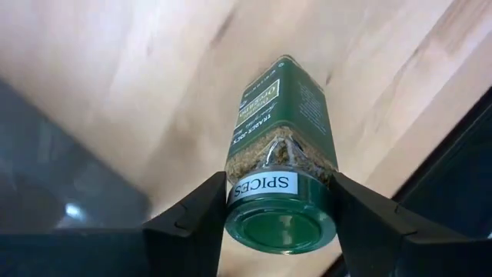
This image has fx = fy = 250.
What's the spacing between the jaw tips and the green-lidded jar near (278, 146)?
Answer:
That's about 0.02 m.
